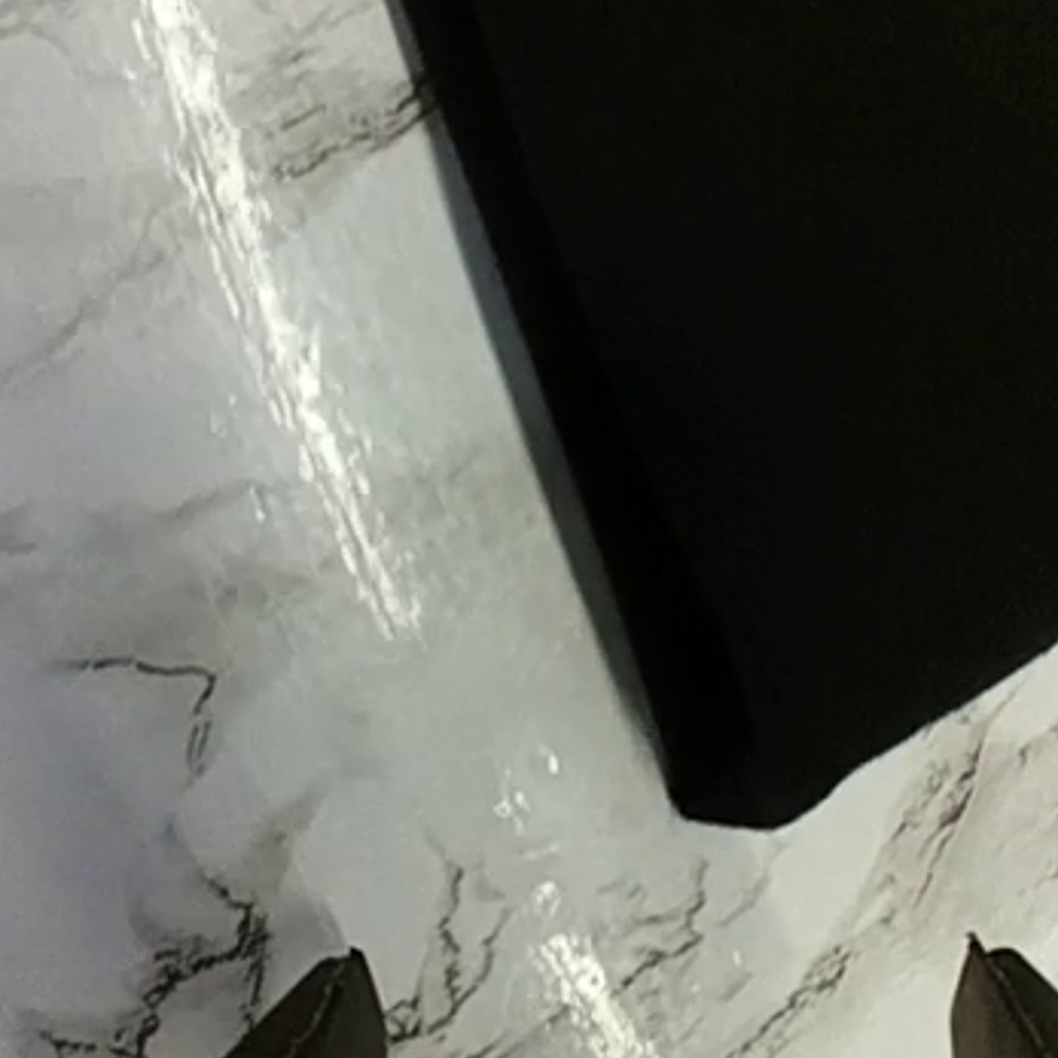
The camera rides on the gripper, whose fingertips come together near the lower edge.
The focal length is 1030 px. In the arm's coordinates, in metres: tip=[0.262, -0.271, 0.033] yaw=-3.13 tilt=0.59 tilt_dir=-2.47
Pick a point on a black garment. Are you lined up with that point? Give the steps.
Black garment: pixel (977, 120)
Going straight down, the gripper lands at: (569, 908)
Error right in the picture: about 0.061 m
Error up in the picture: about 0.097 m
Picture right, in the arm's axes = (cos(yaw), sin(yaw)) = (cos(-3.13), sin(-3.13)) = (-1.000, -0.012)
Picture up, in the arm's axes = (-sin(yaw), cos(yaw)) = (0.012, -1.000)
Move = error right * picture right + error up * picture up = 0.061 * (-1.000, -0.012) + 0.097 * (0.012, -1.000) = (-0.060, -0.098) m
New position = tip + move = (0.262, -0.271) + (-0.060, -0.098) = (0.202, -0.369) m
Length of the move = sqrt((-0.060)^2 + (-0.098)^2) = 0.115 m
Lined up (within 0.02 m)? 0.115 >= 0.02, so no
